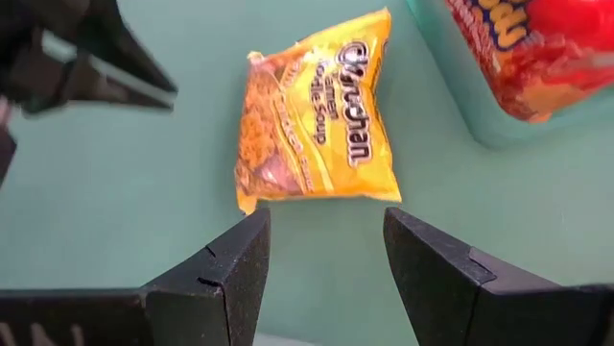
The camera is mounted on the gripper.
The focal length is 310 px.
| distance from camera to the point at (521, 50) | 0.16 metres |
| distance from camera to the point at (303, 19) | 0.29 metres |
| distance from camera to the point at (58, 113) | 0.33 metres |
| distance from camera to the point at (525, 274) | 0.06 metres |
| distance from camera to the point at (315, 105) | 0.21 metres |
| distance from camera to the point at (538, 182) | 0.21 metres |
